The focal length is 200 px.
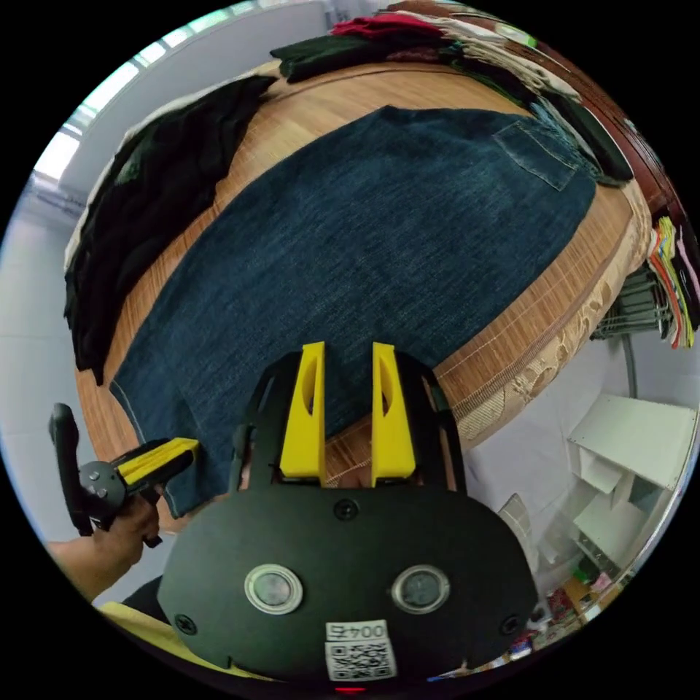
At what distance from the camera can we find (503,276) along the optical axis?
154mm

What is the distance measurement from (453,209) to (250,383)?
278 mm

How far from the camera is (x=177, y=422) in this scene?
21.1 centimetres

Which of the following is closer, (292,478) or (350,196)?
(292,478)

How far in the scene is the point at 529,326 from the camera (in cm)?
15.5

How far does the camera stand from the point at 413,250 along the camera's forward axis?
6.69 inches

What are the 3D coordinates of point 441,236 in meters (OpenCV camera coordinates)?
(0.092, -0.116, 0.166)

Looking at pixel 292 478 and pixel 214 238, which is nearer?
pixel 292 478

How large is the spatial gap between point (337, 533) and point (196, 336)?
0.823 ft

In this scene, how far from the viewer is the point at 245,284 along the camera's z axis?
7.62 inches

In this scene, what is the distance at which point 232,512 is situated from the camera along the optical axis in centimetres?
4.2

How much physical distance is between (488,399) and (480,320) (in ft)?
0.242

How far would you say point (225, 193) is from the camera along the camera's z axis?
21.6cm

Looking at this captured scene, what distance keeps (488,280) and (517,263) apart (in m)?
0.048

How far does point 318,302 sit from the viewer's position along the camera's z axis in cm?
18.1

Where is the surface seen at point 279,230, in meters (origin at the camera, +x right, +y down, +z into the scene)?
(-0.073, -0.134, 0.188)

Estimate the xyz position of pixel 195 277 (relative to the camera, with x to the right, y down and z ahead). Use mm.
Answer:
(-188, -97, 200)

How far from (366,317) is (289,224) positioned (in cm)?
13.4

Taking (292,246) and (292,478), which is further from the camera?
(292,246)

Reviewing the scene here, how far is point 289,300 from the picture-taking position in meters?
0.186

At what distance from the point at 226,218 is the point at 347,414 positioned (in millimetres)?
258
